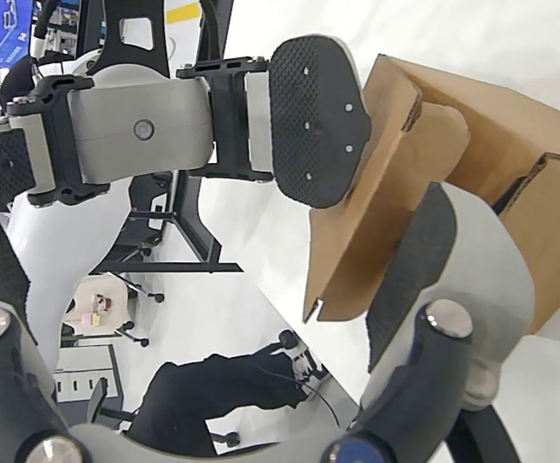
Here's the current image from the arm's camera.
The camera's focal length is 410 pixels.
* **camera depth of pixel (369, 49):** 28.8 centimetres
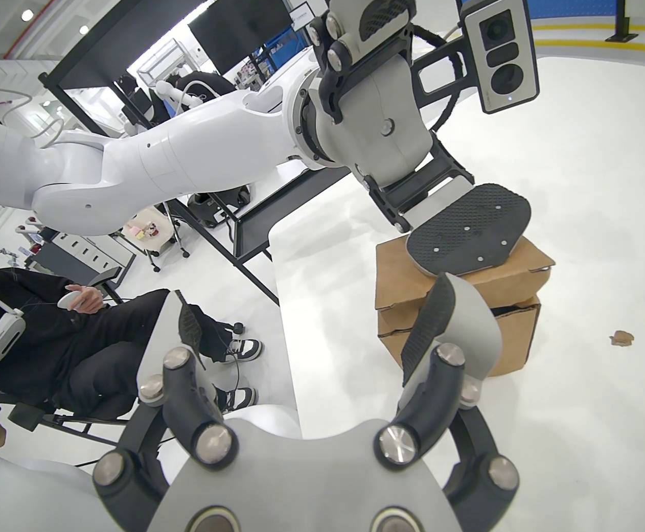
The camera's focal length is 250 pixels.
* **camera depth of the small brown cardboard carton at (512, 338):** 14.3 centimetres
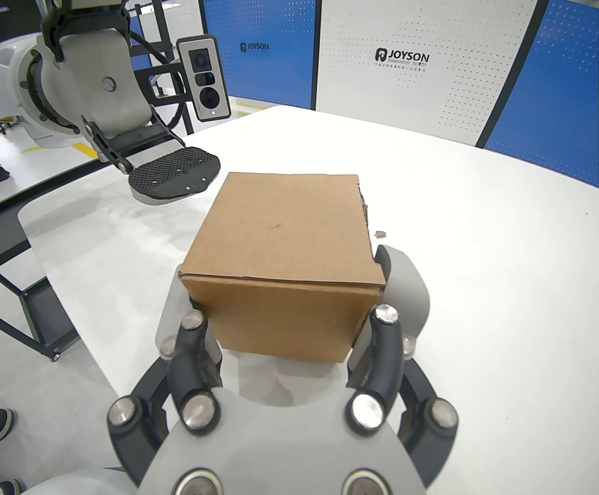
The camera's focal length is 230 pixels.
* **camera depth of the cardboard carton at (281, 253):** 9.5 centimetres
